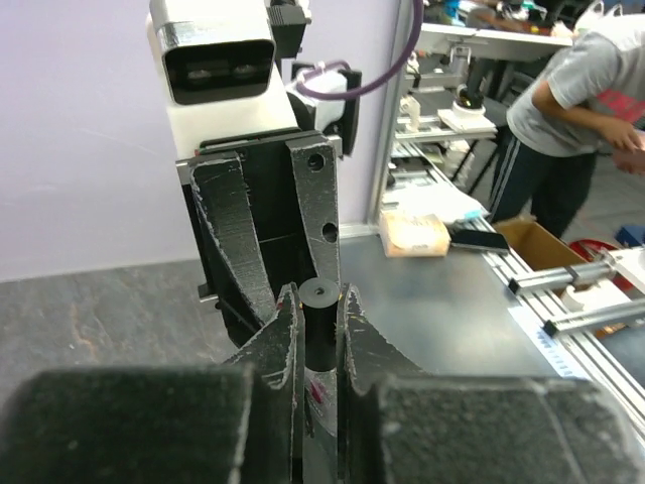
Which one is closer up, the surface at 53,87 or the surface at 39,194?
The surface at 53,87
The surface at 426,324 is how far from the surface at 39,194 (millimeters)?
742 mm
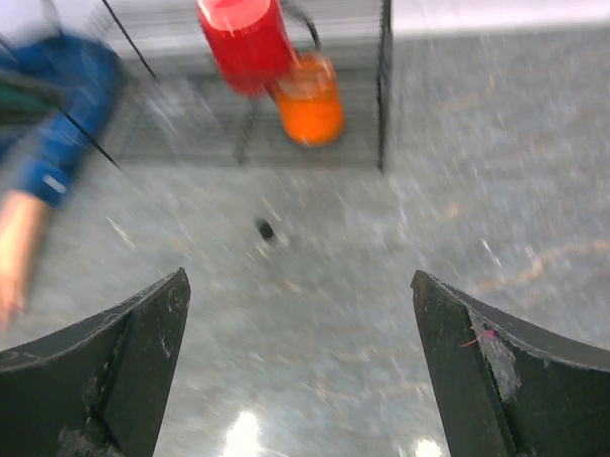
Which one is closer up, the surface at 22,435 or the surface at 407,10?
The surface at 22,435
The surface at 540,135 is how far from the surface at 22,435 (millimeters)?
603 mm
